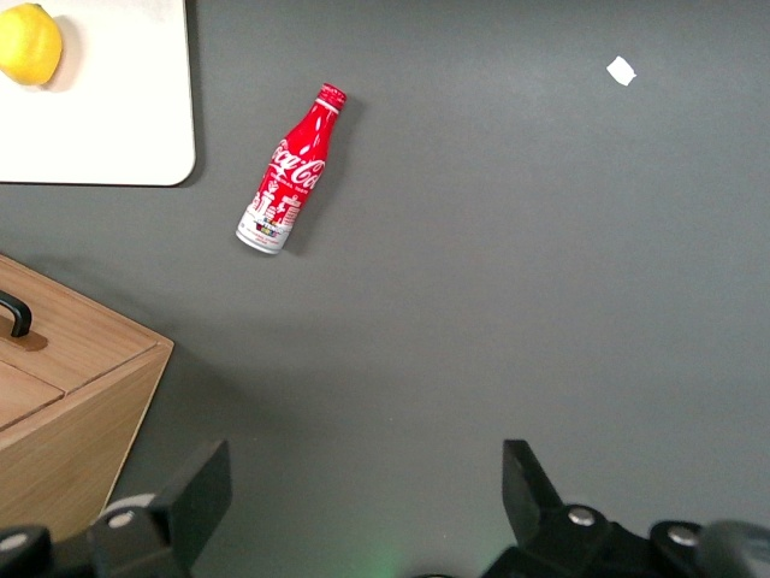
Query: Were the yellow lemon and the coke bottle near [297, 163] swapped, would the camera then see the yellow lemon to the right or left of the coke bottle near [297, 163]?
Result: right
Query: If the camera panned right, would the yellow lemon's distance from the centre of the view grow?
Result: yes
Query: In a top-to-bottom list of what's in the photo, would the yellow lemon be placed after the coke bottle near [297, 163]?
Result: no
